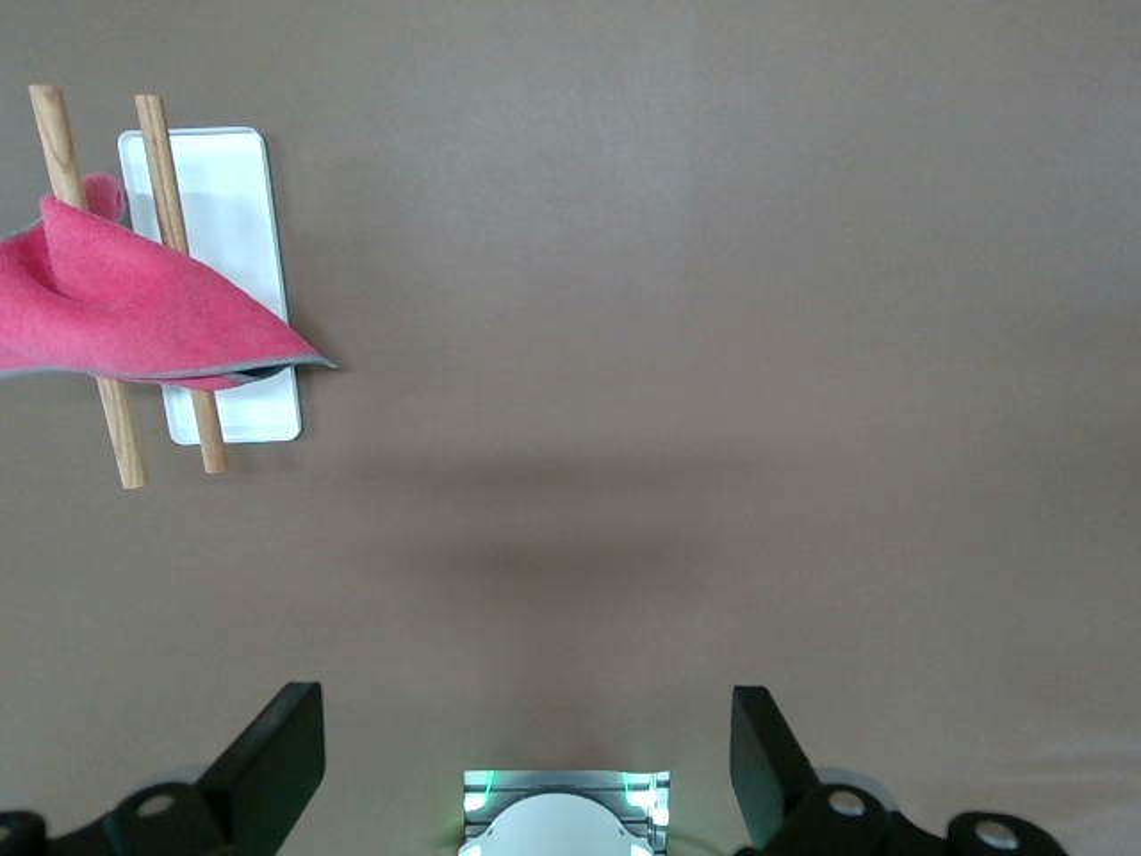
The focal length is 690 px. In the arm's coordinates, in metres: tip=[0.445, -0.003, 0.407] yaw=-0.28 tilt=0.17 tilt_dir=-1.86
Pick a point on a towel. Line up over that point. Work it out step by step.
Towel: at (100, 302)
Spot straight below the gripper: (562, 382)
Offset right in the image ≈ -0.265 m
Offset up in the image ≈ 0.081 m
Image right, in the arm's axes = (cos(yaw), sin(yaw)) = (cos(-0.28), sin(-0.28)) = (0.961, -0.276)
Image up, in the arm's axes = (-sin(yaw), cos(yaw)) = (0.276, 0.961)
Move = offset right · image right + offset up · image up = -0.265 · (0.961, -0.276) + 0.081 · (0.276, 0.961) = (-0.232, 0.151) m
Goal = tip + move = (0.445, -0.003) + (-0.232, 0.151) = (0.213, 0.148) m
Length of the move = √((-0.232)² + 0.151²) = 0.277 m
Lined up before moving (within 0.02 m)? 0.277 ≥ 0.02, so no
